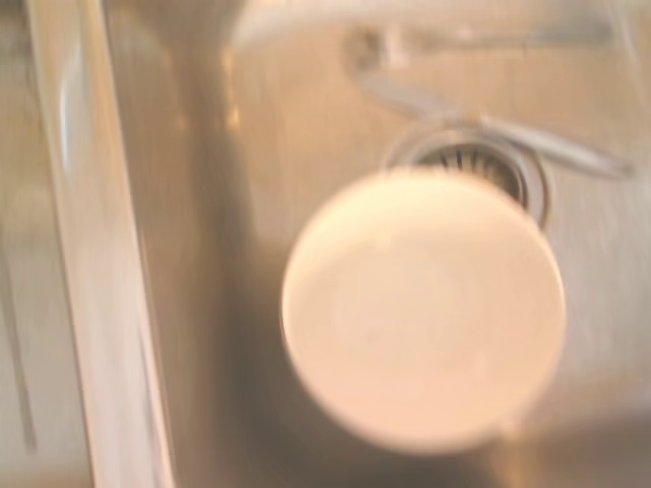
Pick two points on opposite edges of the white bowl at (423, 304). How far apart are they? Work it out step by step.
True span ≈ 15.4 cm
Edge pixels: (282, 312), (565, 312)
Span in pixels = 565 - 282 = 283 px
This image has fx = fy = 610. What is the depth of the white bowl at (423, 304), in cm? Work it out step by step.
Distance = focal length × true span / span in pixels = 610 × 15.4 / 283 = 33.2 cm
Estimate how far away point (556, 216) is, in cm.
42.8
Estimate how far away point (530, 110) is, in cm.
43.1
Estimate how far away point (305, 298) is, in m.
0.328
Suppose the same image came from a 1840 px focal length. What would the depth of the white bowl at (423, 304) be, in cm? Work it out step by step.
Distance = focal length × true span / span in pixels = 1840 × 15.4 / 283 = 100.1 cm
